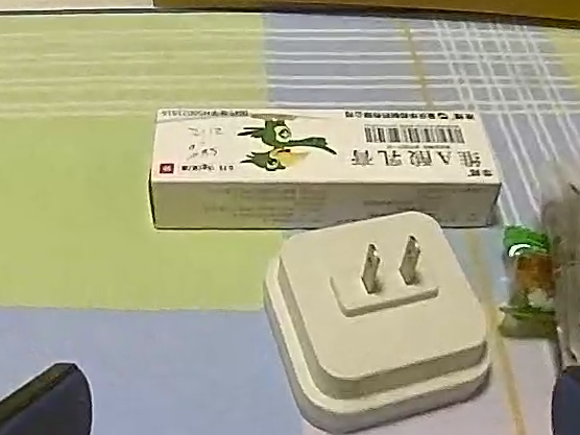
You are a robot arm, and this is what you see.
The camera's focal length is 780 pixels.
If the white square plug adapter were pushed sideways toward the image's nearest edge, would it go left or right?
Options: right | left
right
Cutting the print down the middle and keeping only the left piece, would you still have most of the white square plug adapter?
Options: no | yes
no
